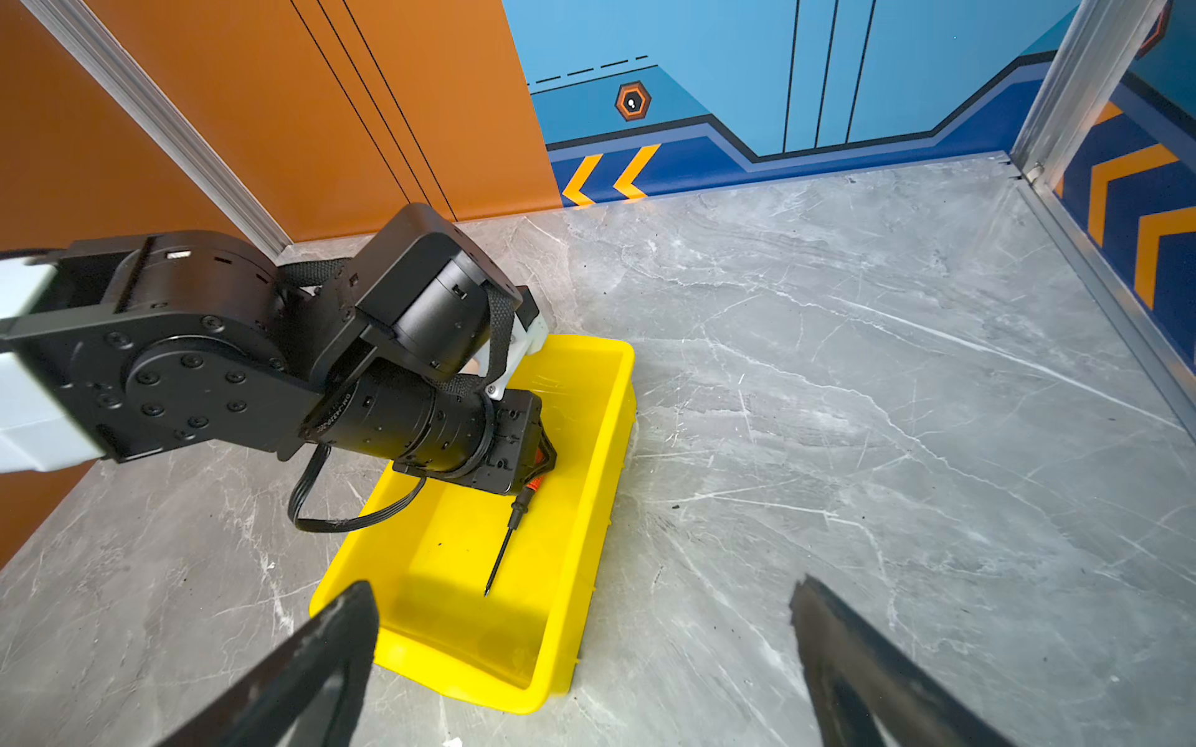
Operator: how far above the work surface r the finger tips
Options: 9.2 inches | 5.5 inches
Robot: 9.2 inches
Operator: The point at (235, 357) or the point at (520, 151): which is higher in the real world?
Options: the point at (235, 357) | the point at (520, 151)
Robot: the point at (235, 357)
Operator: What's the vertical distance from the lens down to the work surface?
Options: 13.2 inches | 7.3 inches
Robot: 13.2 inches
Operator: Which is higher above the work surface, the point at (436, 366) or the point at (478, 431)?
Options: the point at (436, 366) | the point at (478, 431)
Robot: the point at (436, 366)
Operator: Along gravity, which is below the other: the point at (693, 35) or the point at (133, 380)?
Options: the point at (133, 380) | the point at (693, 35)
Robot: the point at (693, 35)
